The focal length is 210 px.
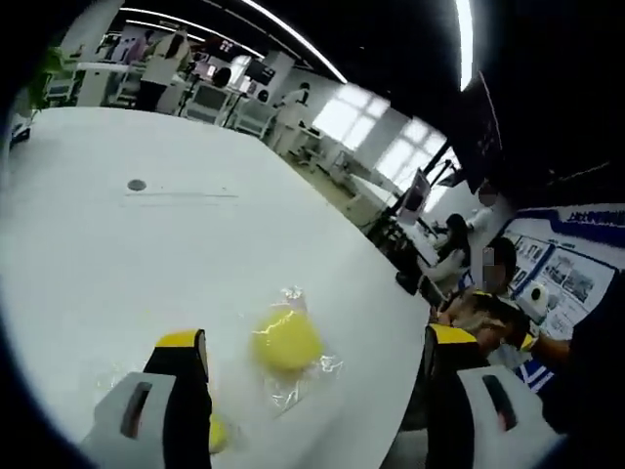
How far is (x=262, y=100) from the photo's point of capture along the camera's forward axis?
257.7 cm

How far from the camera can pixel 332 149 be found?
477.3cm

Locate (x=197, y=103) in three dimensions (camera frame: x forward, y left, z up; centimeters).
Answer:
(167.8, 132.1, 146.9)

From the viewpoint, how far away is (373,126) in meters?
4.412

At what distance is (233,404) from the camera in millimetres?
143

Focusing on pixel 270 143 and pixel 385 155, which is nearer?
pixel 270 143

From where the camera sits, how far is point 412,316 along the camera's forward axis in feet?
1.663

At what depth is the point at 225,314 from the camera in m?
0.226

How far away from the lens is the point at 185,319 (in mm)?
185

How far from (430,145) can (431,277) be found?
3793mm

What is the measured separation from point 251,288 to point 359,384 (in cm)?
22.0

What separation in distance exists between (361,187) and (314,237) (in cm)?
169.4

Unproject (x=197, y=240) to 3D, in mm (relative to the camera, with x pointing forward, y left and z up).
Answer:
(285, 184, -9)

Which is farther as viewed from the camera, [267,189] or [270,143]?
[270,143]

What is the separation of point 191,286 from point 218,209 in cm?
19.4

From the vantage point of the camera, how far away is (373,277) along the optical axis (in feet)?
1.776

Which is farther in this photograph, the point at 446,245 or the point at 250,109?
the point at 250,109

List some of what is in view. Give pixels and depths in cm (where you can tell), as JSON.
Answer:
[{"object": "round block", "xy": [286, 342], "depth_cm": 20.4}, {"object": "round grommet", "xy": [137, 184]}]
